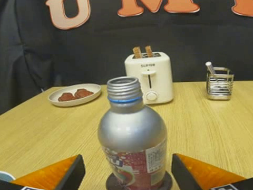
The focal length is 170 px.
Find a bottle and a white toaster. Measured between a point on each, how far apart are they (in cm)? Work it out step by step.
Bottle: pixel (132, 141), depth ≈ 15.0 cm
White toaster: pixel (149, 76), depth ≈ 51.2 cm
Difference across the image ≈ 13.6 cm
Depth difference = 51.2 - 15.0 = 36.2 cm
Straight-line distance = √(difference across the image² + depth difference²) = √(13.6² + 36.2²) = 38.7 cm
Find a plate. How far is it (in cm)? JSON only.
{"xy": [74, 94], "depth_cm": 72.3}
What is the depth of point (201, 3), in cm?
59.1
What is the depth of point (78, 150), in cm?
33.5
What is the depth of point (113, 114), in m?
0.161
